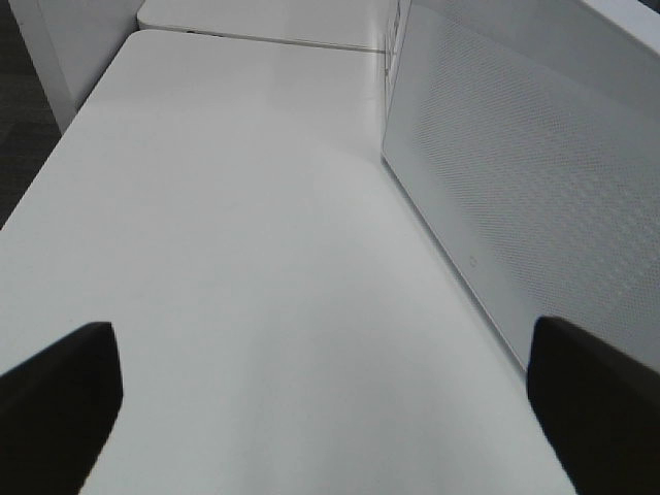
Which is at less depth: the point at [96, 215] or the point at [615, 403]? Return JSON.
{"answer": "point at [615, 403]"}

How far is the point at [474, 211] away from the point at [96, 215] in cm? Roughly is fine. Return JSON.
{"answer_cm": 34}

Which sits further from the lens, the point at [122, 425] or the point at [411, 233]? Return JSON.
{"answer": "point at [411, 233]"}

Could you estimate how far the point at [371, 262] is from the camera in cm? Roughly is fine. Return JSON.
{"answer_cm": 45}

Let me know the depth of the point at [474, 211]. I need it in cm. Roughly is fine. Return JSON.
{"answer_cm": 40}

